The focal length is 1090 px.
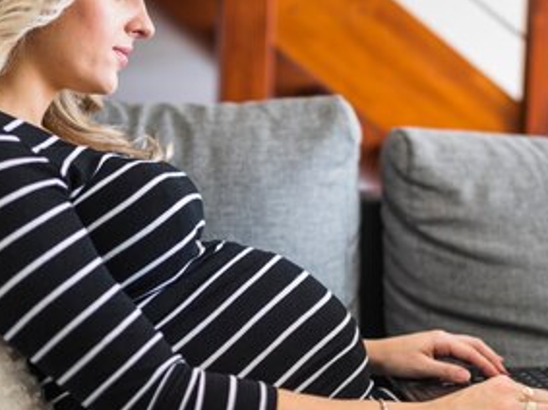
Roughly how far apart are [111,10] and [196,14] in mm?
1818

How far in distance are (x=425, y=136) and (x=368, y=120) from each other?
139cm

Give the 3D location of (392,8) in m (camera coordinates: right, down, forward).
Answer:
(0.34, -0.56, 3.13)

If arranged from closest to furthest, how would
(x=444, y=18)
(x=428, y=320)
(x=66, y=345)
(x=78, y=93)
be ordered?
(x=66, y=345) < (x=78, y=93) < (x=428, y=320) < (x=444, y=18)

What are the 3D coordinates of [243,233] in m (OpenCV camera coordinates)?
(-0.04, 0.04, 1.48)

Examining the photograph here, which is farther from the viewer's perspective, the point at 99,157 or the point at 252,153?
the point at 252,153

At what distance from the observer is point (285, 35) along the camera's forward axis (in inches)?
121

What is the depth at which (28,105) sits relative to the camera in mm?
1251

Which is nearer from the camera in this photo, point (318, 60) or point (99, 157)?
point (99, 157)

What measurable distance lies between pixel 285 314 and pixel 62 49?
385mm

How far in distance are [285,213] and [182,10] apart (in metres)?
1.64

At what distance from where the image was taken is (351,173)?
1604 mm

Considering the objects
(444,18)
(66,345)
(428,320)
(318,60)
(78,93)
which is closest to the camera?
(66,345)

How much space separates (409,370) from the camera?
132cm

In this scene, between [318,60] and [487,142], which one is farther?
[318,60]

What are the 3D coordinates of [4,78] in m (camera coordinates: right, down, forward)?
(-0.30, -0.14, 1.24)

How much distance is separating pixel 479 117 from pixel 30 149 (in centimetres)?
228

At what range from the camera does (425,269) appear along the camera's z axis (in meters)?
1.62

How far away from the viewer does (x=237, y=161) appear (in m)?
1.52

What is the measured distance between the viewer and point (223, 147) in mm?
1526

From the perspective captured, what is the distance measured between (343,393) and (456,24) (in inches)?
129

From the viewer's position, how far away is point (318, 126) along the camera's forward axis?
158 centimetres

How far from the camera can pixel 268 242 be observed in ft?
4.89
